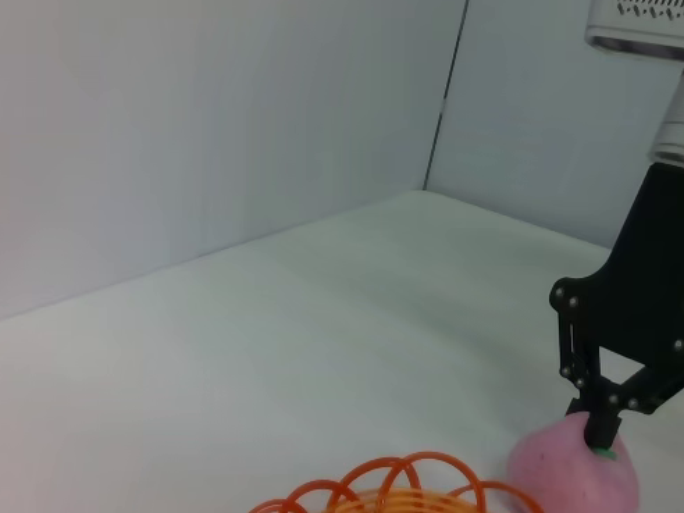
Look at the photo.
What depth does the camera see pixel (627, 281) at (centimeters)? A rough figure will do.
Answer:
38cm
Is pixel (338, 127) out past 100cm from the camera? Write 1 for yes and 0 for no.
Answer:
0
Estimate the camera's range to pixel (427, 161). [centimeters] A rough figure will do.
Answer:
92cm
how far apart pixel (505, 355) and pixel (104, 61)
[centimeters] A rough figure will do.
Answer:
32cm
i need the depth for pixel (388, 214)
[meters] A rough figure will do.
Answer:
0.83m
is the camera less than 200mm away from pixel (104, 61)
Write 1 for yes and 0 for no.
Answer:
0
